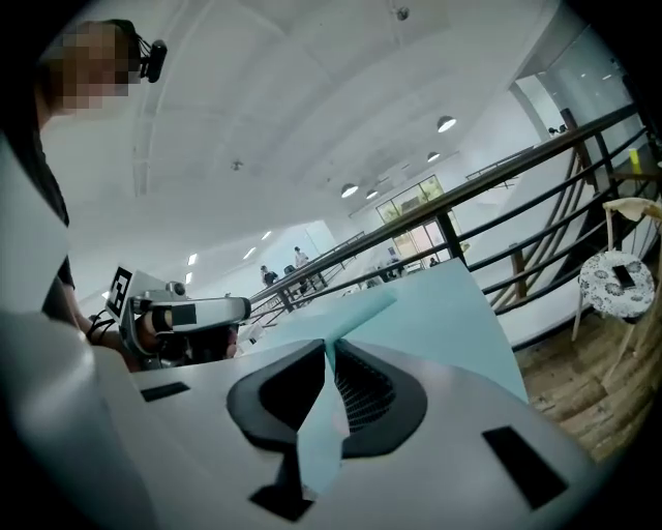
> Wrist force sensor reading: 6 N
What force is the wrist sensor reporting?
6 N
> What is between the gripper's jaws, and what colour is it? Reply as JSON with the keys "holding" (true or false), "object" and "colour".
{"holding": true, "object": "thin, flat sheet-like item", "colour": "pale teal"}
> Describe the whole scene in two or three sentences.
This is a tilted wide-angle view of a bright indoor space with a white ceiling, hanging lamps and a dark railing, beyond which a few people can be seen. A person wearing a head-mounted device is at the left, with a second gripper device near their hand. A round patterned seat stands on a wood-look floor at the right.
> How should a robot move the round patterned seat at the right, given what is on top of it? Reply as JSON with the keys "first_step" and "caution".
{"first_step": "remove the small dark rectangular item from the top", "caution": "keep the seat level and avoid bumping the nearby railing"}
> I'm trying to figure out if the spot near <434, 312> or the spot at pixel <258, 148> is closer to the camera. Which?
The spot near <434, 312>.
